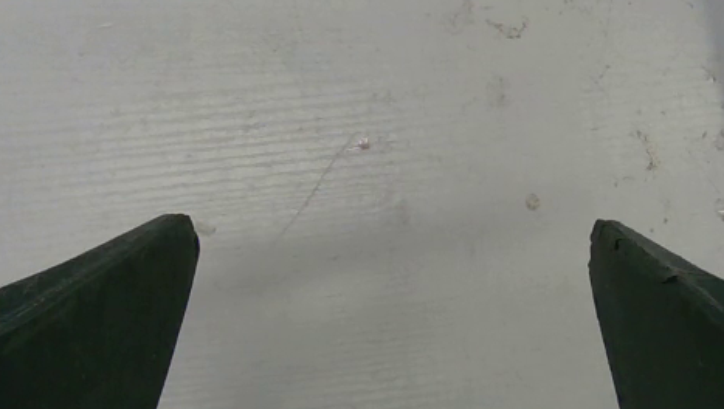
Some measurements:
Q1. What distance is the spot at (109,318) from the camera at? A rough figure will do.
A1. The camera is 11 centimetres from the spot at (109,318).

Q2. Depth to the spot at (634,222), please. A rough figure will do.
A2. Roughly 29 centimetres.

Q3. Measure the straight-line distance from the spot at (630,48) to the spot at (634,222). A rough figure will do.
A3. The distance is about 8 centimetres.

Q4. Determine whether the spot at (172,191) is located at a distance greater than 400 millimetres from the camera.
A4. no

